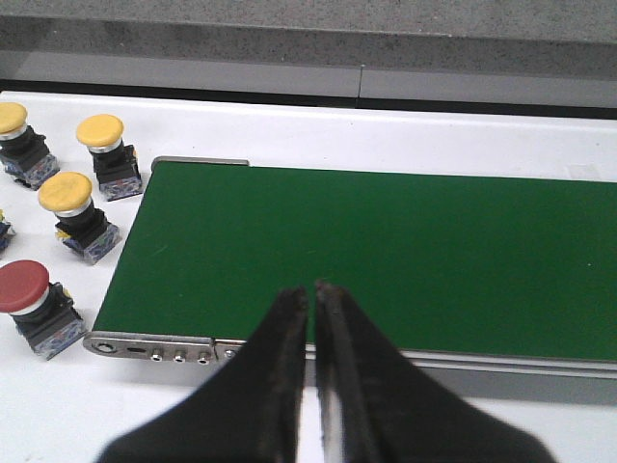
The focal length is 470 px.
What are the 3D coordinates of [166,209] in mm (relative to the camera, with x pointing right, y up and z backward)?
(-107, 0, -354)

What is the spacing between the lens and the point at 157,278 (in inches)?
12.45

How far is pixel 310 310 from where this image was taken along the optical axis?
0.310m

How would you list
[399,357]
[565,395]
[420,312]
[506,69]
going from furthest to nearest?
[506,69]
[565,395]
[420,312]
[399,357]

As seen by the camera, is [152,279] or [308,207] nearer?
[152,279]

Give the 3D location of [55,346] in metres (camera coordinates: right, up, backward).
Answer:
(-0.183, -0.098, -0.343)

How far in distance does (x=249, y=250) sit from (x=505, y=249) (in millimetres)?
180

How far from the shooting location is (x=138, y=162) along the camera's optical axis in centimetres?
47.7

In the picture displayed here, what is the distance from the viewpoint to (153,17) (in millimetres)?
471

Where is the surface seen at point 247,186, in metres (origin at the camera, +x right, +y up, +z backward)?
(-0.049, 0.018, -0.370)

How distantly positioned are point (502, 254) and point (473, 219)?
1.32 inches

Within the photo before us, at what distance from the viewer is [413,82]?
0.511 metres

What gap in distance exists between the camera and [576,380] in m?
0.344

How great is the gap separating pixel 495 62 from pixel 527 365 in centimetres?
31.4

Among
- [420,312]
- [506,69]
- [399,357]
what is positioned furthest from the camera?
[506,69]

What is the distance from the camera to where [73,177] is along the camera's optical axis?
1.186 ft

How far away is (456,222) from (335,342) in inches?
11.07

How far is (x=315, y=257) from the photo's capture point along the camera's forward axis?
1.080 ft

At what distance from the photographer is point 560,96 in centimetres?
51.6

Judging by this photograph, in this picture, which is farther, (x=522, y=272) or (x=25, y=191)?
(x=25, y=191)

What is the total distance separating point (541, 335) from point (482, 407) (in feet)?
0.247

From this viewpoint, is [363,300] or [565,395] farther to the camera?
[565,395]

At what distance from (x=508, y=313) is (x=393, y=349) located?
0.249 m
